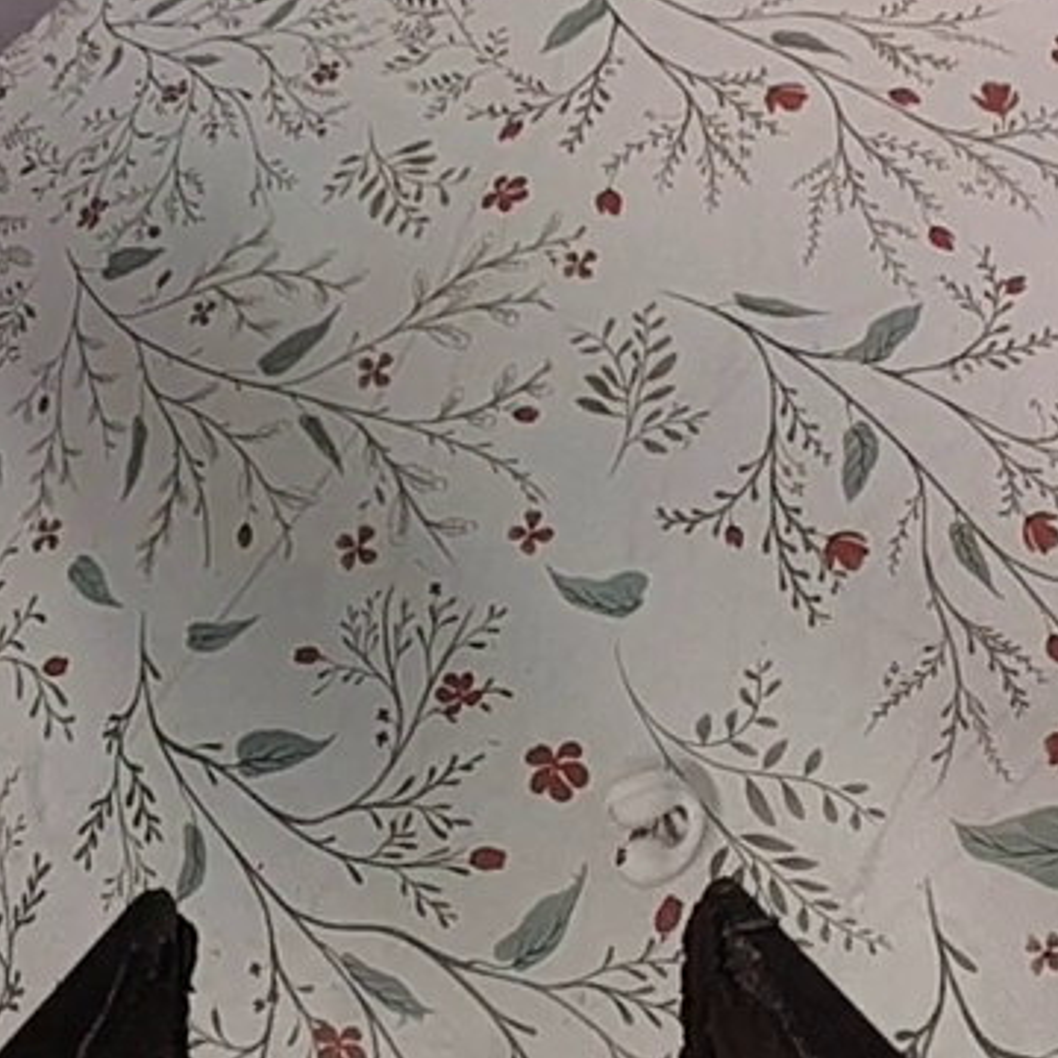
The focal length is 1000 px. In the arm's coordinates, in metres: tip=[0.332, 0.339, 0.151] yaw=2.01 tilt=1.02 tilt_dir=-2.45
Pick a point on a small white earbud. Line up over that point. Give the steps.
Small white earbud: at (653, 824)
Going straight down, the gripper lands at: (669, 930)
Gap right in the image ≈ -0.003 m
Gap up in the image ≈ 0.027 m
Image right, in the arm's axes = (cos(yaw), sin(yaw)) = (cos(2.01), sin(2.01)) = (-0.425, 0.905)
Image up, in the arm's axes = (-sin(yaw), cos(yaw)) = (-0.905, -0.425)
Move = gap right * image right + gap up * image up = -0.003 * (-0.425, 0.905) + 0.027 * (-0.905, -0.425) = (-0.023, -0.014) m
New position = tip + move = (0.332, 0.339) + (-0.023, -0.014) = (0.309, 0.325) m
Distance to move = sqrt((-0.023)^2 + (-0.014)^2) = 0.027 m
Lined up to begin with (within 0.02 m)? 0.027 >= 0.02, so no
